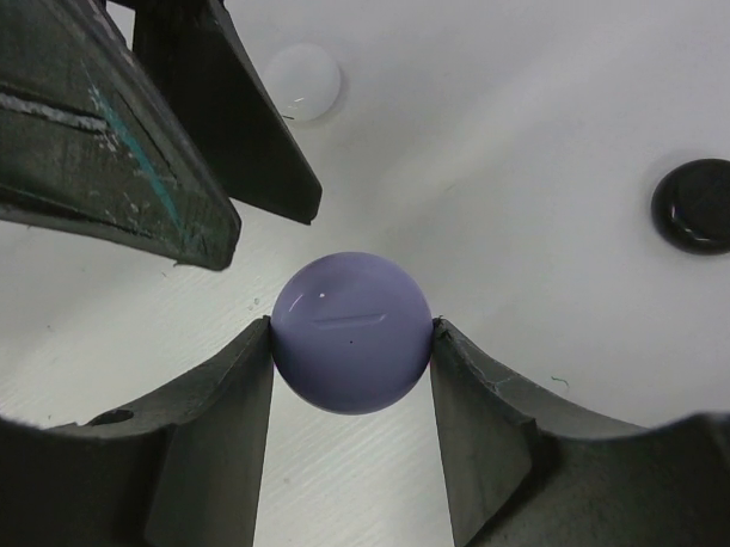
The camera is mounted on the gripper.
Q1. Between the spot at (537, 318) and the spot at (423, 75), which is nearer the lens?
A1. spot at (537, 318)

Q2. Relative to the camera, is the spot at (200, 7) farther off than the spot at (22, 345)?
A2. No

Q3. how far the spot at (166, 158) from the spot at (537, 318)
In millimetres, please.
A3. 211

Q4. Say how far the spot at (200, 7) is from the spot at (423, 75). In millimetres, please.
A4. 174

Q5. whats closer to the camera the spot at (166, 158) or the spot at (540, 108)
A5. spot at (166, 158)

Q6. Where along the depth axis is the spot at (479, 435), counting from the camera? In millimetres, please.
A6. 91

